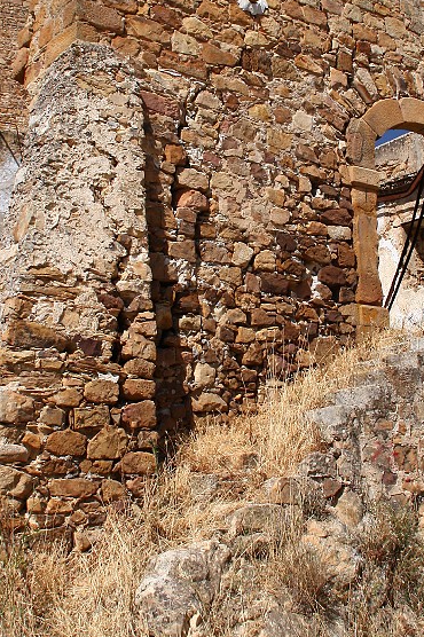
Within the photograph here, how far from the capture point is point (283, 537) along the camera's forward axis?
429 cm

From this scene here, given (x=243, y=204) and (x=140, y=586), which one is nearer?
(x=140, y=586)

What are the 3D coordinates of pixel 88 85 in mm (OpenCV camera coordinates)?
(-771, -1458, 5394)

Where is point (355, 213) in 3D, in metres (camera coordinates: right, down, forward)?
(1.17, -0.85, 7.01)

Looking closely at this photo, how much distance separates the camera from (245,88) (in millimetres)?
6465

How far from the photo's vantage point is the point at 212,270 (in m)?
6.02

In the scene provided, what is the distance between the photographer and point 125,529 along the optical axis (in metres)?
4.71

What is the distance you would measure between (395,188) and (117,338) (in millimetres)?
8489

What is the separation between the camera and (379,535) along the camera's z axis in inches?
175

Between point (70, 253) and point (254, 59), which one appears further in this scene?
point (254, 59)

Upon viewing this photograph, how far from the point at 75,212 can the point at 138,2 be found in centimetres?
184

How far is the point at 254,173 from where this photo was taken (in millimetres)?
6376

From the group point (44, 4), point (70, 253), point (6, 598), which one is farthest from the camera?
point (44, 4)

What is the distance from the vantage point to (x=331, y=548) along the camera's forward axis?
4343 millimetres

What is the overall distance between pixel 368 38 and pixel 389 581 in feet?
15.8

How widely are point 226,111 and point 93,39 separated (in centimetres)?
114

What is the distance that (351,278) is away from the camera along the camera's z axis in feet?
22.6

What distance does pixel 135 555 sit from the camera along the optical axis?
445 centimetres

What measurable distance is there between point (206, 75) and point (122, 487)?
9.96 ft

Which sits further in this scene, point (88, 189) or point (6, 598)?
point (88, 189)

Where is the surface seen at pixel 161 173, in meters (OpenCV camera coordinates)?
(-0.34, -0.98, 5.84)

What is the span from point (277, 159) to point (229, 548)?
3.24 meters

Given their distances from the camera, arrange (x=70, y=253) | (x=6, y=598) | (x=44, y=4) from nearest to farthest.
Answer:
(x=6, y=598)
(x=70, y=253)
(x=44, y=4)
